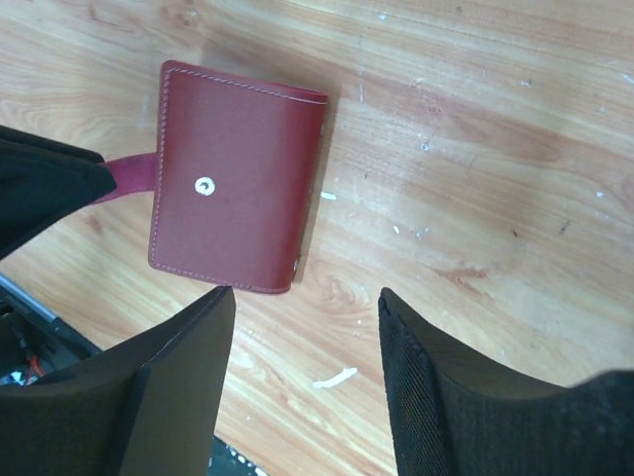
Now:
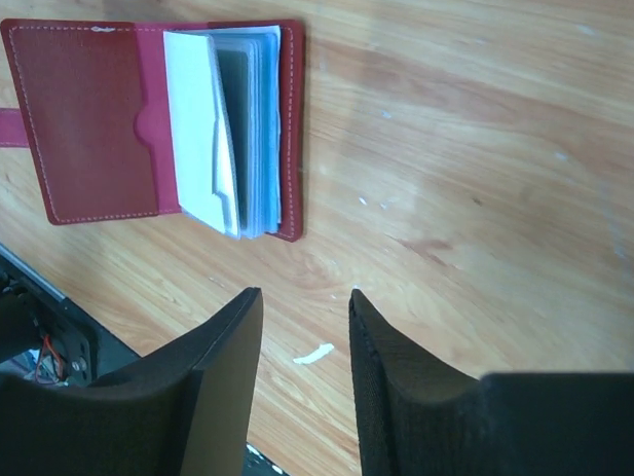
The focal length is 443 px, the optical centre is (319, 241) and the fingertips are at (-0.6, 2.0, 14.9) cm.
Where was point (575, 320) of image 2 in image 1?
[609, 348]
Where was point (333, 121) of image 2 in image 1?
[370, 151]
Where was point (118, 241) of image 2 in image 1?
[124, 262]
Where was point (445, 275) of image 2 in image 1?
[478, 302]
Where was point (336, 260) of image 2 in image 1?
[365, 286]
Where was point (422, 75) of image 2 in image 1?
[465, 112]
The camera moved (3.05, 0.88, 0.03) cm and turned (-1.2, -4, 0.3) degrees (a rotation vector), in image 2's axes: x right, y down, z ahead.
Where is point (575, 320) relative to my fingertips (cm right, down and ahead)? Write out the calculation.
Same point in image 1: (609, 348)
Lens distortion: small
Corrected for the turn = (609, 348) rotated by (1.2, 4, -0.3) degrees = (654, 342)
Parallax in x = 654 - 575 = 79 px
Pixels from centre = 654 - 319 = 335 px
Depth = (focal length × move right - pixels from centre × move ahead) / parallax = (443 × 3.05 - 335 × 0.03) / 79 = (1351.15 - 10.05) / 79 = 1341.1 / 79 = 17.0 cm
Right of the camera = (x - centre x) × depth / focal length = (575 - 319) × 17.0 / 443 = 9.8 cm
Down from the camera = (y - centre y) × depth / focal length = (320 - 241) × 17.0 / 443 = 3.0 cm
Offset = (right, down, depth) - fingertips = (9.8, 3.0, 17.0) - (-0.6, 2.0, 14.9) = (10.4, 1.0, 2.1) cm
Between the fingers? no
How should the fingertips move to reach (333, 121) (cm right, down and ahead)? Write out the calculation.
Same point in image 1: (370, 151)
Lens distortion: small
Corrected for the turn = (370, 151) rotated by (1.2, 4, -0.3) degrees = (401, 140)
Parallax in x = 401 - 333 = 68 px
Pixels from centre = 401 - 319 = 82 px
Depth = (focal length × move right - pixels from centre × move ahead) / parallax = (443 × 3.05 - 82 × 0.03) / 68 = (1351.15 - 2.46) / 68 = 1348.69 / 68 = 19.8 cm
Right of the camera = (x - centre x) × depth / focal length = (333 - 319) × 19.8 / 443 = 0.6 cm
Down from the camera = (y - centre y) × depth / focal length = (121 - 241) × 19.8 / 443 = -5.4 cm
Offset = (right, down, depth) - fingertips = (0.6, -5.4, 19.8) - (-0.6, 2.0, 14.9) = (1.2, -7.4, 4.9) cm
Between the fingers? no
